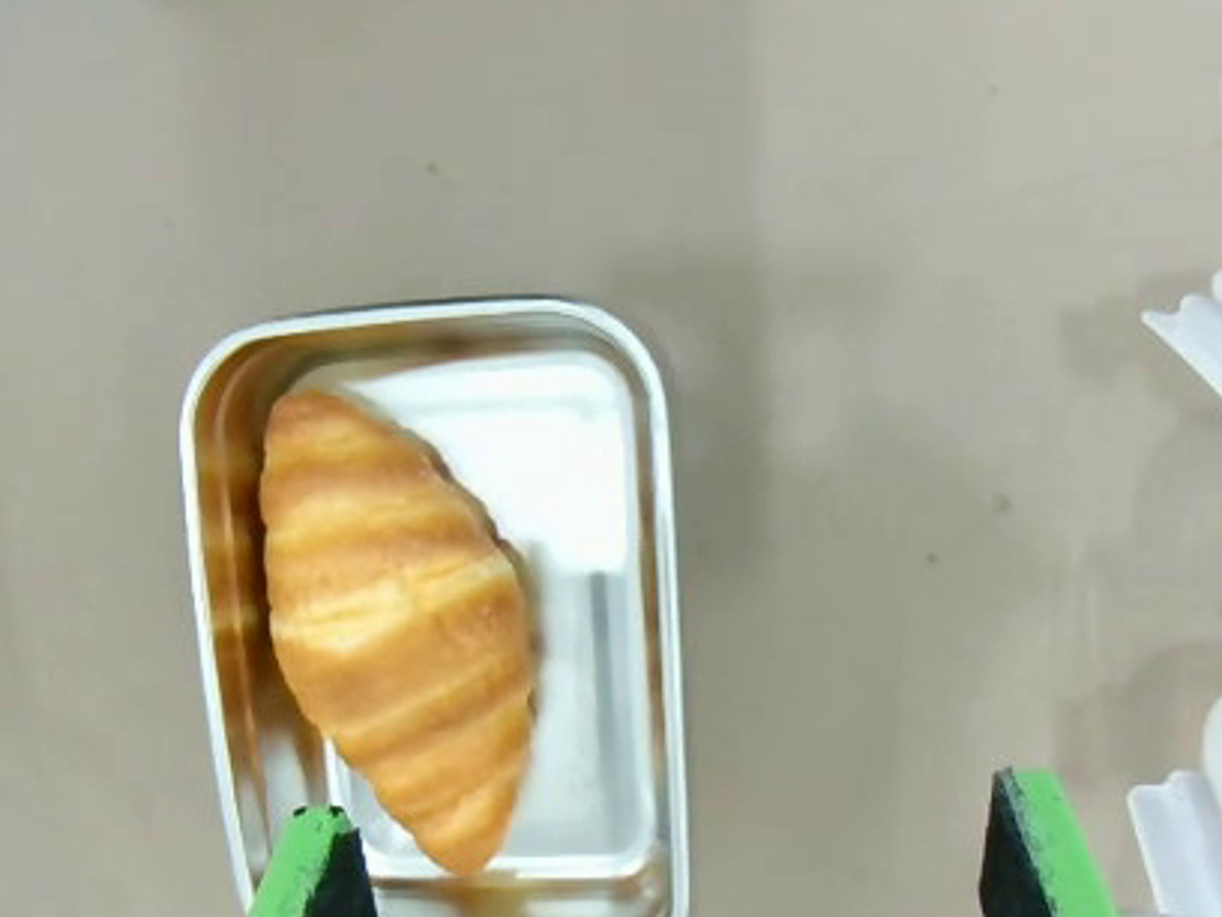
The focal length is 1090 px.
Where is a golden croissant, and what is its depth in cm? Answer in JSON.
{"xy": [399, 612], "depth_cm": 27.7}
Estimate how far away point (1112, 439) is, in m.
0.304
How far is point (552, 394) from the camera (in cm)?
31.0
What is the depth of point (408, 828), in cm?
30.3
